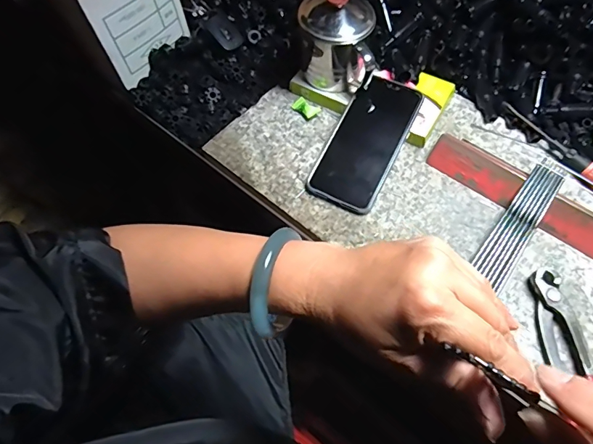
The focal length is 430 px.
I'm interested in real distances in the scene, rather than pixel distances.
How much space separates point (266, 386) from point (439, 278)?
378mm

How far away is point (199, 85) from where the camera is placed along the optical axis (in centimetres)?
54.8

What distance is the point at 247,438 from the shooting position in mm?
385

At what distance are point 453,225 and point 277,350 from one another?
284mm

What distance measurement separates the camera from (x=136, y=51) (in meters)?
0.532

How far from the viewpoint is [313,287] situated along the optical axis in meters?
0.246

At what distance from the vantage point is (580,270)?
40.8cm

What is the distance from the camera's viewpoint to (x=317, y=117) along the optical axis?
1.689ft

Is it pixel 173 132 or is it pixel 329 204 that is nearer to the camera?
pixel 329 204

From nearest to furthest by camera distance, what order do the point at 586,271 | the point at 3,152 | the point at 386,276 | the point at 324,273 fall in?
the point at 386,276 < the point at 324,273 < the point at 586,271 < the point at 3,152

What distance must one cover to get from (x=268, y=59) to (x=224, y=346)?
36.7 cm

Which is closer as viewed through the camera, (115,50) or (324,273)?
(324,273)

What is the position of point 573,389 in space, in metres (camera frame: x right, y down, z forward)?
(0.101, 0.061, 0.154)

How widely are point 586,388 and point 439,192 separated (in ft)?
1.057

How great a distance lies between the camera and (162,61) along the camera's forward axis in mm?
553

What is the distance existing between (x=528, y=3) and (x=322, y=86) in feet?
0.870

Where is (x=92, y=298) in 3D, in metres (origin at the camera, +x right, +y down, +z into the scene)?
(-0.133, 0.050, 0.296)

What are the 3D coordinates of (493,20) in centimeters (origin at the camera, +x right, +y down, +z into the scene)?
(25.2, -25.7, 52.5)

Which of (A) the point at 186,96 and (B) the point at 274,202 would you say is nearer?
(B) the point at 274,202

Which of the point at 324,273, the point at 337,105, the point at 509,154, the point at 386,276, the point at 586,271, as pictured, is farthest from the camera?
the point at 337,105

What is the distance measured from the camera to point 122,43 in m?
0.509

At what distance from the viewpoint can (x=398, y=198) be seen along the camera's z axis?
45.7 cm

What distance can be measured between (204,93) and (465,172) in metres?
0.332
